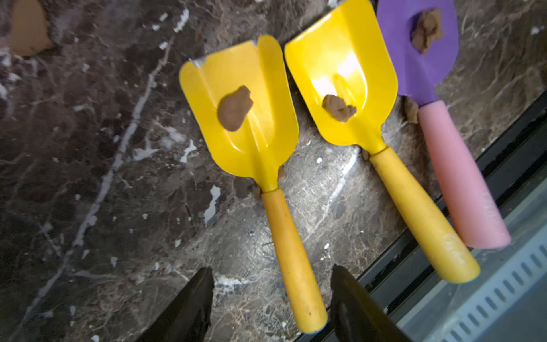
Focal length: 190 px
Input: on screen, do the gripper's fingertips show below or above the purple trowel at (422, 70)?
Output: In the 2D image, the gripper's fingertips are below the purple trowel at (422, 70).
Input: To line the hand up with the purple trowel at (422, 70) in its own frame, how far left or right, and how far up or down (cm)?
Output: You'd move 12.0 cm right and 8.3 cm up.
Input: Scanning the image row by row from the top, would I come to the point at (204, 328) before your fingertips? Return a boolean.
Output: False.
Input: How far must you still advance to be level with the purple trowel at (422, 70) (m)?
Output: 0.102 m from the fingertips.
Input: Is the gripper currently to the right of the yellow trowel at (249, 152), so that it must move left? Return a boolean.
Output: true
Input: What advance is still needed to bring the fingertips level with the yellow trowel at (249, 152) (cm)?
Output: 7.9 cm or so.
